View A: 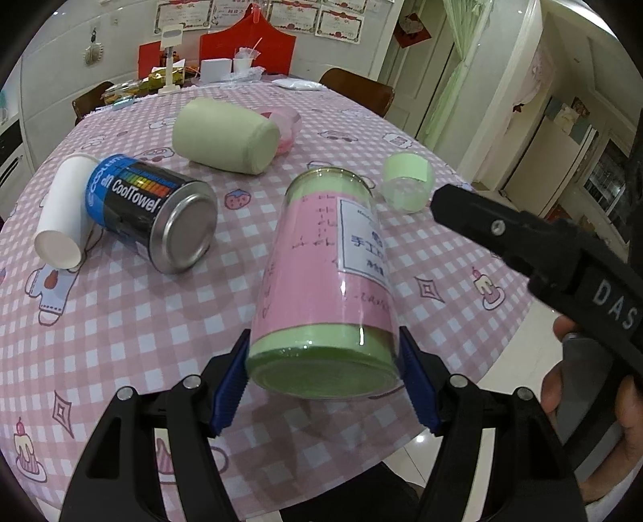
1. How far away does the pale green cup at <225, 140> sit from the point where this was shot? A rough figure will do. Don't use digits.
twenty centimetres
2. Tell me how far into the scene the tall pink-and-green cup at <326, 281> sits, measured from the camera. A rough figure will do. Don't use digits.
nine centimetres
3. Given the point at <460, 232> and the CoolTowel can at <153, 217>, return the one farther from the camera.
the CoolTowel can at <153, 217>
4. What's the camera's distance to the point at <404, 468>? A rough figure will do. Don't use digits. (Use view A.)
sixty-three centimetres
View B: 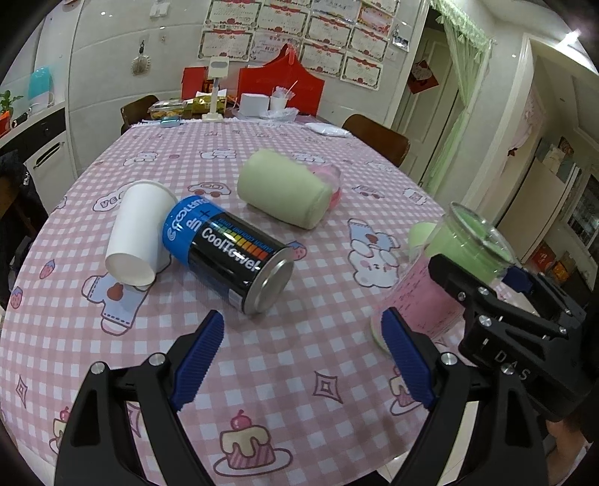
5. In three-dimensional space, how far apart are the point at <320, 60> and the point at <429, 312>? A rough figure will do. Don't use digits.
one hundred thirty-eight centimetres
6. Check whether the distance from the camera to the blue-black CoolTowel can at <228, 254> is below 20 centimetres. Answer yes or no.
yes
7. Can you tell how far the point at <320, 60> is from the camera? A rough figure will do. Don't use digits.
ninety-seven centimetres
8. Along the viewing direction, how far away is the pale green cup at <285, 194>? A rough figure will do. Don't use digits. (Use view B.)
twenty-six centimetres
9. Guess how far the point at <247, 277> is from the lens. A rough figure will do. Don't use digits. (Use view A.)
seventeen centimetres
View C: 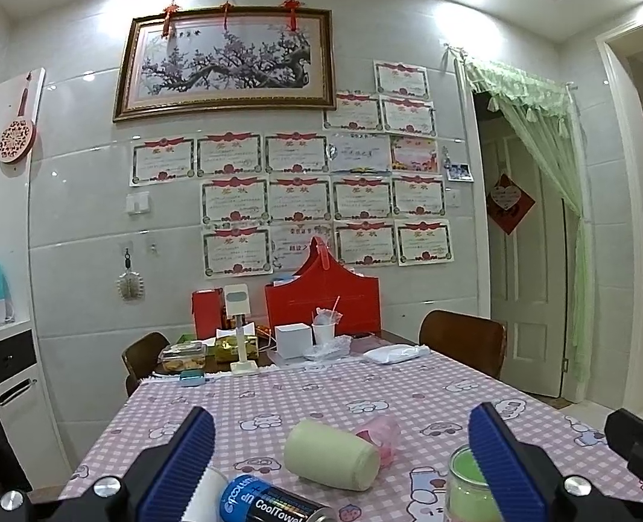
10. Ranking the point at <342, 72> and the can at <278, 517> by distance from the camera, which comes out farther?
the point at <342, 72>
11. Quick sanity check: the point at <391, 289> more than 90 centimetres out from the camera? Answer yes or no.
yes
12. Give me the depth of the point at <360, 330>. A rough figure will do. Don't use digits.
one hundred thirty-four centimetres
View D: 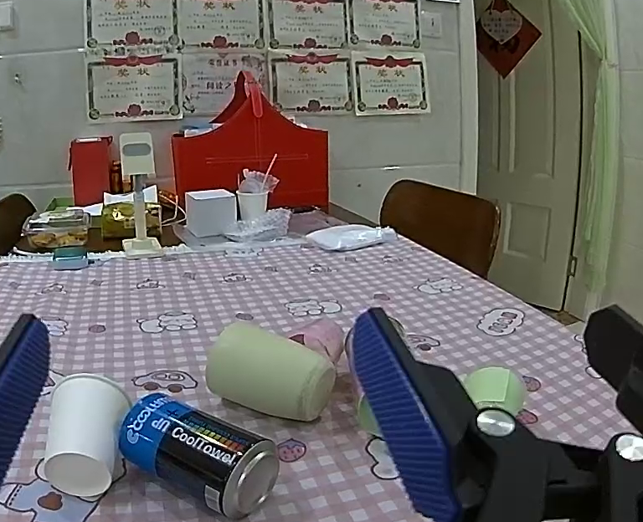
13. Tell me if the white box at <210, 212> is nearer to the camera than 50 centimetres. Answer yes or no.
no
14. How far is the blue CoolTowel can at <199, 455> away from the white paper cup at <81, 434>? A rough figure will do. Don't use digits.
nine centimetres
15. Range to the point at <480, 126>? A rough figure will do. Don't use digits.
two hundred fifty-three centimetres
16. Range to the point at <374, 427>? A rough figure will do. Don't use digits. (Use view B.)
fourteen centimetres
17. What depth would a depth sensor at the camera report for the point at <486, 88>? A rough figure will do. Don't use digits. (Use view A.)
one hundred twenty-six centimetres
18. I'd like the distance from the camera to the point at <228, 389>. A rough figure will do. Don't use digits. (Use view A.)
eight centimetres
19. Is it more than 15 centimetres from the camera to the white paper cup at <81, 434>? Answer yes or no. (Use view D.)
yes
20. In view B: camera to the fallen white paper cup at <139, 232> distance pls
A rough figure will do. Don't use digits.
sixteen centimetres
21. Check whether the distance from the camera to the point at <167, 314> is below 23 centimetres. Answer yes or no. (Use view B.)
yes
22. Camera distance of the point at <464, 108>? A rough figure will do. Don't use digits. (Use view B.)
one hundred thirty-seven centimetres
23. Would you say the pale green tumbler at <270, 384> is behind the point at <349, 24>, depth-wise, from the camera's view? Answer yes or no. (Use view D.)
no
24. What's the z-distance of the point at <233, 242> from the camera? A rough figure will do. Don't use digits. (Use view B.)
sixteen centimetres
